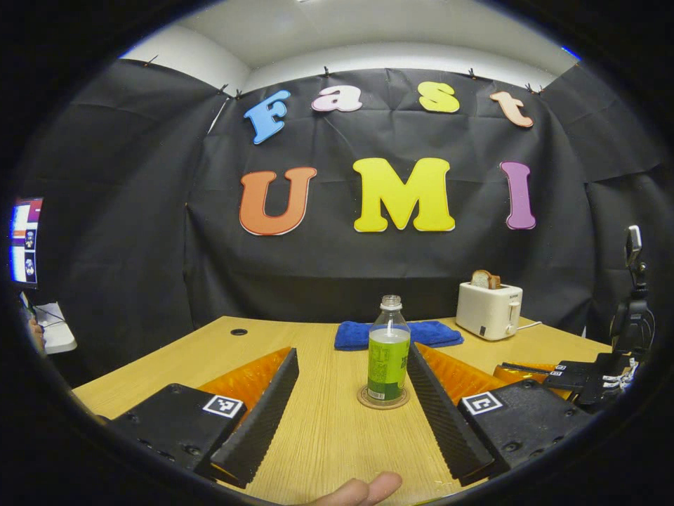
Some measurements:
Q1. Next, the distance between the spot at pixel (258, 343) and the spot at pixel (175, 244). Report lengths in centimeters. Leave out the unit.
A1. 54

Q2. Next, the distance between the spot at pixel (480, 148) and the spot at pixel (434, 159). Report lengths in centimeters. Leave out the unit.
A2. 22

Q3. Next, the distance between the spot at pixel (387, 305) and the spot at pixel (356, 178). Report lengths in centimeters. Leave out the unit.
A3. 55

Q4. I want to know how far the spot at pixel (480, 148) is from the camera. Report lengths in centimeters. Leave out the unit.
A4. 64

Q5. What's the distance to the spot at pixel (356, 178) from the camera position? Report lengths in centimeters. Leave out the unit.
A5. 70

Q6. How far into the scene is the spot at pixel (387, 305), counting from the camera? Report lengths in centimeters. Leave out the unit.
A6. 28

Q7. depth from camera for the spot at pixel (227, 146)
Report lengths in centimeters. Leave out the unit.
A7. 78

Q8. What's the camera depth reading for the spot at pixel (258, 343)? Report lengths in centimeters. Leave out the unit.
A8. 50

